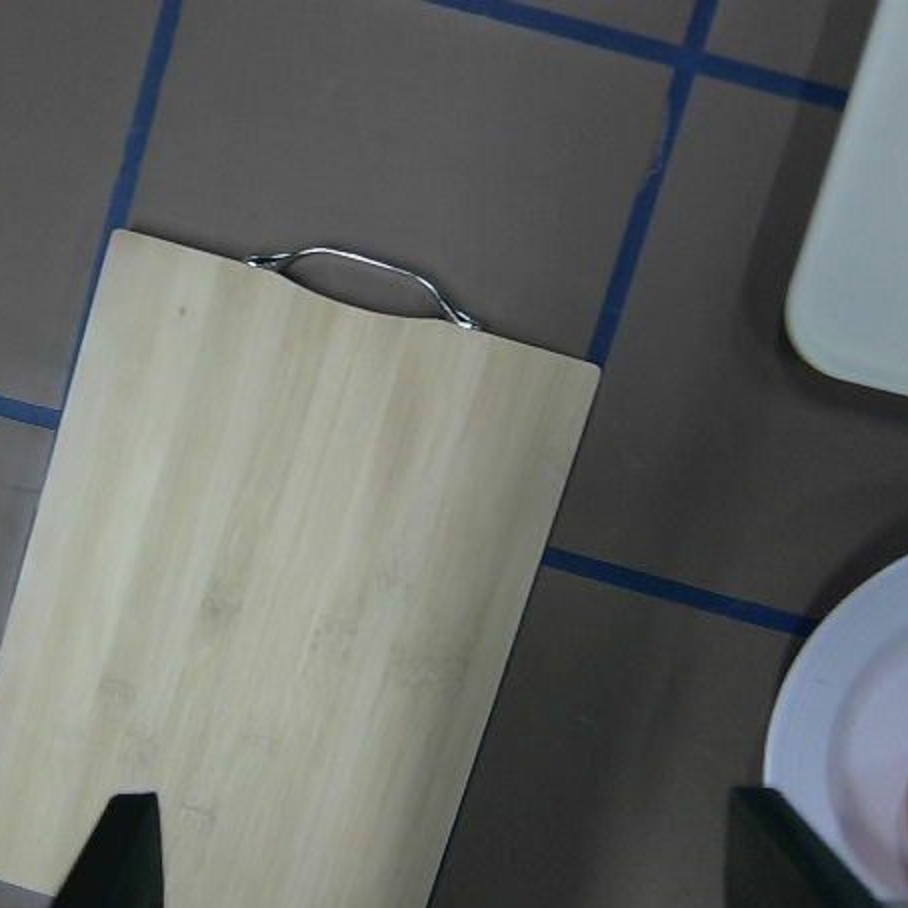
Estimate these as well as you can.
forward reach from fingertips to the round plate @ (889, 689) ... 276 mm
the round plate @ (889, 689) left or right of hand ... Right
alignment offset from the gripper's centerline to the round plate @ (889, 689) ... Right: 236 mm / down: 72 mm
